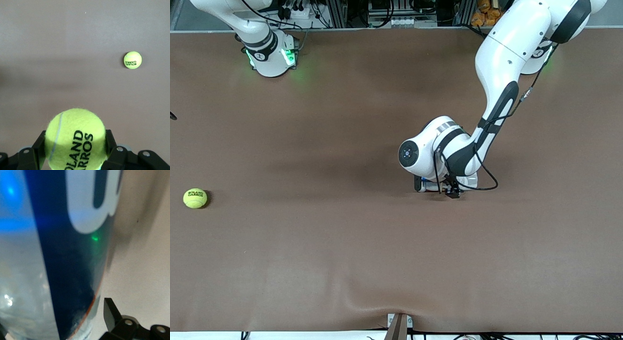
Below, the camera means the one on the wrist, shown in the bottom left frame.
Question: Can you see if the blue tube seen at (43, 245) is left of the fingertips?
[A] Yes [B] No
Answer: A

